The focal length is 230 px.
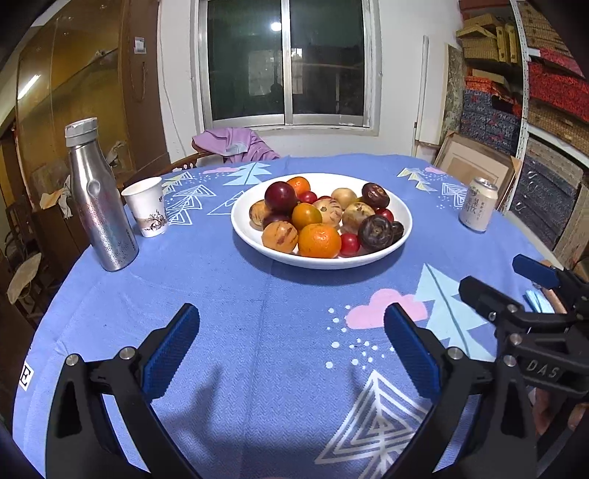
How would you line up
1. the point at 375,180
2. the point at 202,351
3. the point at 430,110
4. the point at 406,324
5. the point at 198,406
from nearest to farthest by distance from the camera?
the point at 406,324 → the point at 198,406 → the point at 202,351 → the point at 375,180 → the point at 430,110

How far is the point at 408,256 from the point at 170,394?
31.0 centimetres

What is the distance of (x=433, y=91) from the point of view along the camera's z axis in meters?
1.046

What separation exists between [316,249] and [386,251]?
7.5 centimetres

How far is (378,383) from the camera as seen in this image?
5.87 inches

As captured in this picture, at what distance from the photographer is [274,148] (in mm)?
1362

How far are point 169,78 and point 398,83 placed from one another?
1451mm

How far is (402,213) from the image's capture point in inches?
11.89

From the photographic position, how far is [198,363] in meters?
0.166

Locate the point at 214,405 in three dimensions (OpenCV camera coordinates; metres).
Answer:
(-0.060, 0.127, 0.136)

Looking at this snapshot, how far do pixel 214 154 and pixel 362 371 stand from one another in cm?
117.3

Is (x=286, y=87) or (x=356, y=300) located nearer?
(x=356, y=300)

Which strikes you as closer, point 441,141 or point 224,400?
point 224,400

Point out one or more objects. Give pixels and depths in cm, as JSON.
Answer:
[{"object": "steel bottle", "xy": [98, 199], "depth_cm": 20.7}, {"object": "fruits", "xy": [317, 218], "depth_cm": 26.9}, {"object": "blue tablecloth", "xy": [228, 295], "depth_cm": 23.2}, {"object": "white bowl", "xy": [403, 214], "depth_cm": 30.0}]

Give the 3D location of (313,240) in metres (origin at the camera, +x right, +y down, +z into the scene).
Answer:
(0.023, -0.002, 0.232)

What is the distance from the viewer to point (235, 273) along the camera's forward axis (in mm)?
259

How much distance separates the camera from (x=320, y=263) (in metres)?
0.218

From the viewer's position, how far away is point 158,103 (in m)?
1.020
